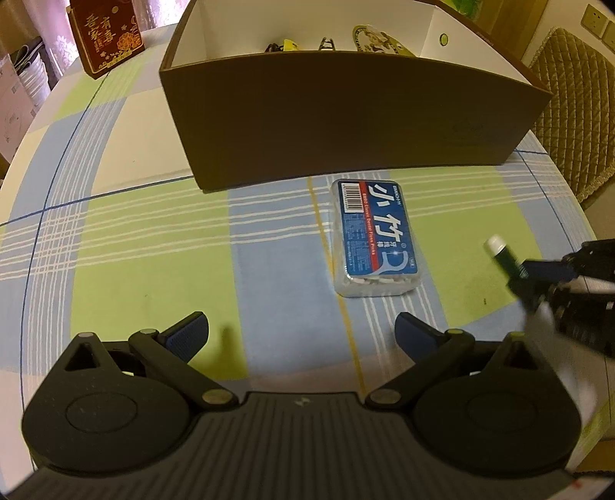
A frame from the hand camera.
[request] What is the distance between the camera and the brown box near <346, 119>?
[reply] 18.9 centimetres.
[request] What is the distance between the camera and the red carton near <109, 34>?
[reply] 27.8 centimetres.
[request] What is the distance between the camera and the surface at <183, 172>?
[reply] 24.0 centimetres.
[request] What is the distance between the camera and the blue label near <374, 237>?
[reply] 18.5 centimetres.
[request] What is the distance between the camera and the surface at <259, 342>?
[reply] 17.9 centimetres.
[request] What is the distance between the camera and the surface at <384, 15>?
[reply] 30.0 centimetres.
